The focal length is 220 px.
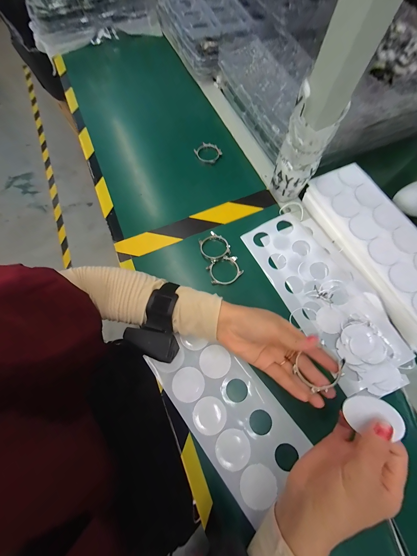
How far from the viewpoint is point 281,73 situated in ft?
1.367

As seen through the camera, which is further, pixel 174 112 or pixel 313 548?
pixel 174 112

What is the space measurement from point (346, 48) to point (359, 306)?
30.3 cm

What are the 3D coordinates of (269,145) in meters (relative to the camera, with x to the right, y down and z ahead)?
(0.119, -0.259, 0.422)

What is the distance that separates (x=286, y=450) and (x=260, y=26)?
772 millimetres

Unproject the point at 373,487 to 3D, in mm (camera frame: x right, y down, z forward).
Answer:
(136, 173, 178)

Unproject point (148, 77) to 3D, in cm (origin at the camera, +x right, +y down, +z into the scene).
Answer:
(-18.0, -59.6, 64.5)

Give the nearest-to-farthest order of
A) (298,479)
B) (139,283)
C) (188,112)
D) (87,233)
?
(298,479) → (139,283) → (188,112) → (87,233)

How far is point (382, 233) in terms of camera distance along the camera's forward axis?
0.335 metres

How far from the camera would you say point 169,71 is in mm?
626

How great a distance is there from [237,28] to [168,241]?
502 millimetres

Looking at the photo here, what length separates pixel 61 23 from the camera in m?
0.535

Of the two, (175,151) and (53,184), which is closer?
(175,151)

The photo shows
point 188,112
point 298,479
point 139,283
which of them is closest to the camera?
point 298,479

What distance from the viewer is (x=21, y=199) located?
1302 millimetres

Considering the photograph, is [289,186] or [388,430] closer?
[388,430]

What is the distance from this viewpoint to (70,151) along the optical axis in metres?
1.299

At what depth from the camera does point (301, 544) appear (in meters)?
0.181

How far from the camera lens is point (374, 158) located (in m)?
0.511

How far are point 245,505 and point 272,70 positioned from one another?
2.256ft

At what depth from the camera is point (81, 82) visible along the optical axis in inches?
24.74

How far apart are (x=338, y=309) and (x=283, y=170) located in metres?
0.231

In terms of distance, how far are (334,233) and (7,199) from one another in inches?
68.01
